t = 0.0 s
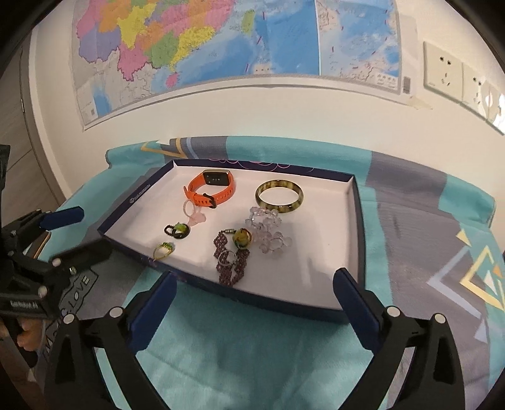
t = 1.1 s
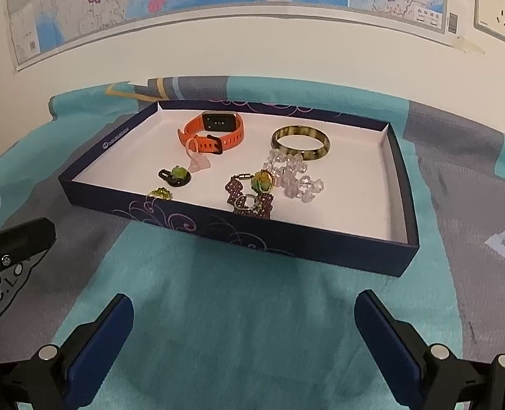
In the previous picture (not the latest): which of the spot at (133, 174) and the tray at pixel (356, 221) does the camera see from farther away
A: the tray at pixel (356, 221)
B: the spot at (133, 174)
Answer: B
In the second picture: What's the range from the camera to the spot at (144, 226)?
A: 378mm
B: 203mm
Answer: B
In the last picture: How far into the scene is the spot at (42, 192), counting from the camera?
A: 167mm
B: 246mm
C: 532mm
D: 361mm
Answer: B
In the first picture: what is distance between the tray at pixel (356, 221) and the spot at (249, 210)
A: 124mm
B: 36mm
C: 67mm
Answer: A
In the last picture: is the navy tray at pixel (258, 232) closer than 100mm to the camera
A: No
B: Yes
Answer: A
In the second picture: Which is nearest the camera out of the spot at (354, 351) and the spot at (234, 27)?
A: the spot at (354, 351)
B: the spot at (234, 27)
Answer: A
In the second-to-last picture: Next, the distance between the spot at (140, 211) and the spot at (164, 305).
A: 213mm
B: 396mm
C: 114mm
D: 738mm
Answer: A
